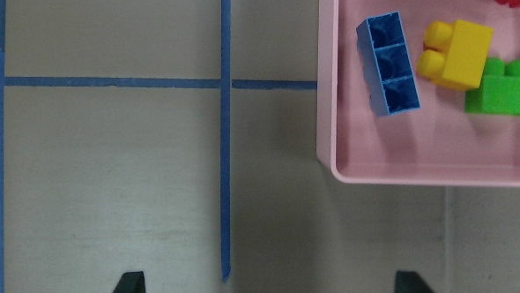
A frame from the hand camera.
What move in the plane perpendicular to the gripper's axis makes the tool tip face the yellow block @ (453, 58) head-on? (in mm) Format: JSON Positive means right and up.
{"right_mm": 196, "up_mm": 100}
Along the gripper's forward direction, how far do the fingertips have left to the yellow block @ (453, 58)? (in mm) Format: JSON
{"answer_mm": 259}
